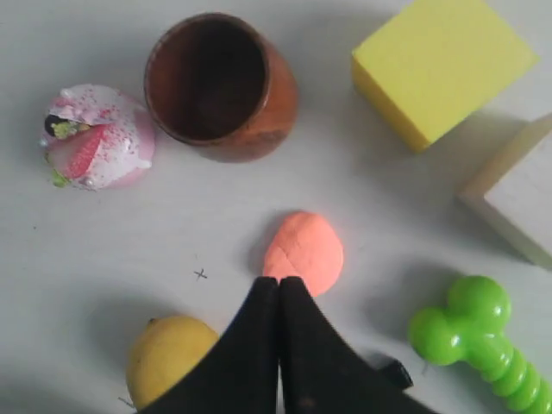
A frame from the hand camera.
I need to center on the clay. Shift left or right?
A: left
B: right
B
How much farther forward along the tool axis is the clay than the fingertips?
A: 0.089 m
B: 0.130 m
B
